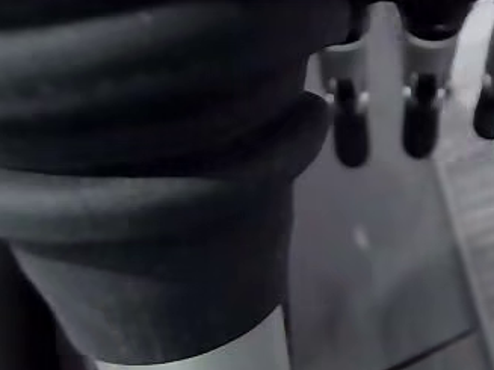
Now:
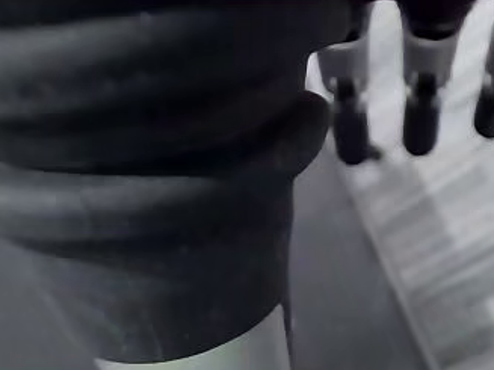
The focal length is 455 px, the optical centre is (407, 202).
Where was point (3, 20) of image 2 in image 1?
on the gripper
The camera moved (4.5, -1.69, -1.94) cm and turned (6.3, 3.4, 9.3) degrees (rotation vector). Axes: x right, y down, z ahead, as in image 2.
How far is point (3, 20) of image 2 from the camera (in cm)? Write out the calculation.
Match in image 1: it moves with the camera, so can't triangulate
Depth by eye ~ 3.9 cm
